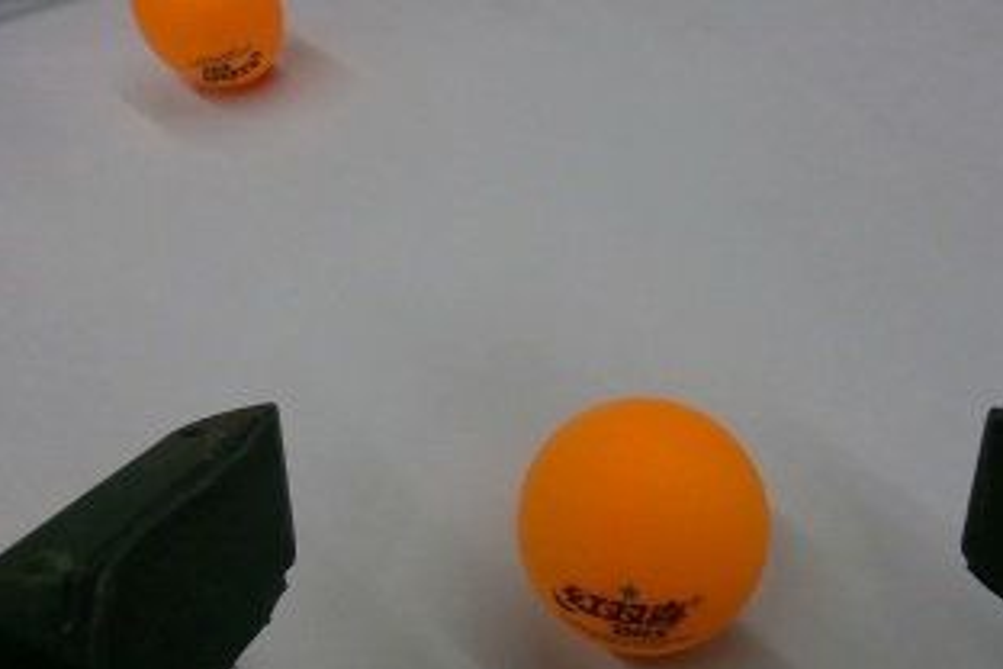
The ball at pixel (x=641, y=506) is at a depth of 9.6 cm.
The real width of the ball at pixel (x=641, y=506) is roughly 3.7 cm.
